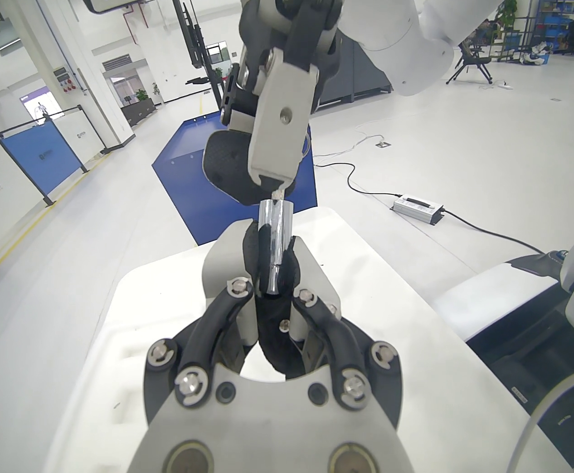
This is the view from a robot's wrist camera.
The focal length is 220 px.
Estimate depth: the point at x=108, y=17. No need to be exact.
Seen from the camera, the point at x=108, y=17 lies at a depth of 437 centimeters.
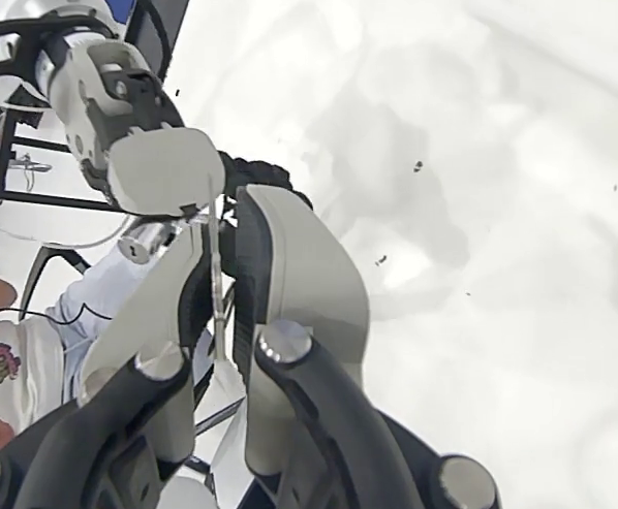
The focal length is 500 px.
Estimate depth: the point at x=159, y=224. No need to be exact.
Seen from the camera, the point at x=159, y=224 lies at a depth of 23 centimeters.
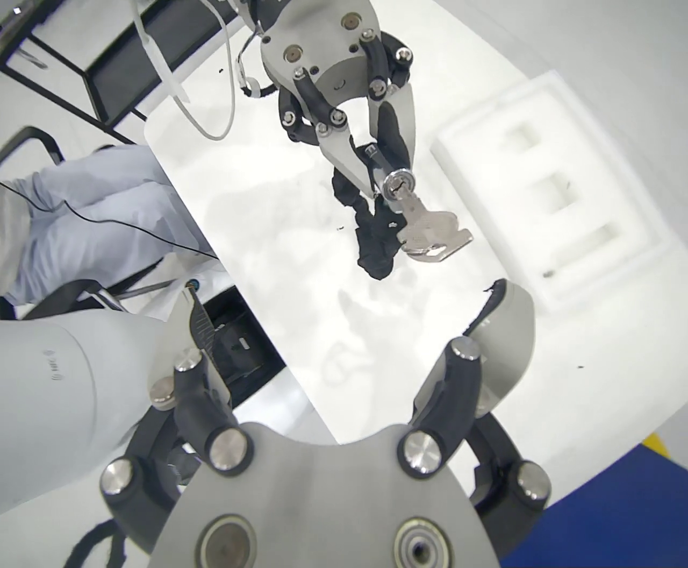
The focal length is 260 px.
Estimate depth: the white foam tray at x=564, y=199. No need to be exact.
Seen from the camera, the white foam tray at x=564, y=199 lies at a depth of 34 centimeters.
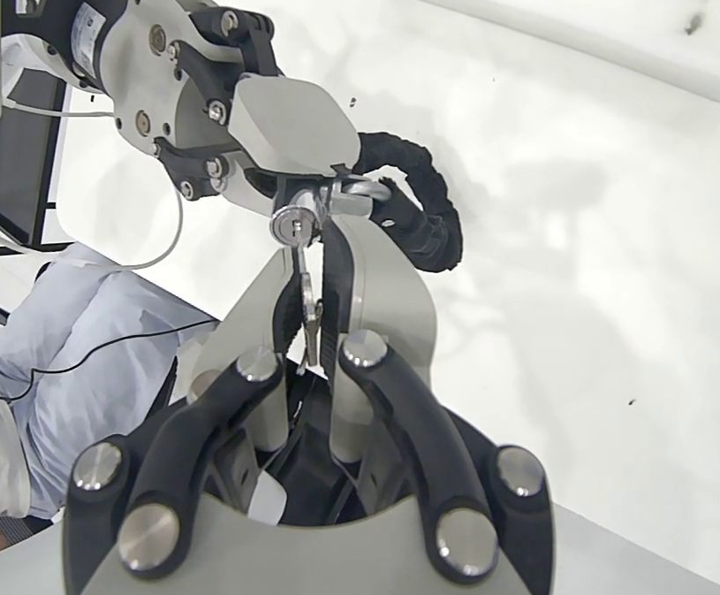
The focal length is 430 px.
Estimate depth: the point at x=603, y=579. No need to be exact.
Seen from the camera, the point at x=603, y=579 lies at a depth of 103 centimeters.
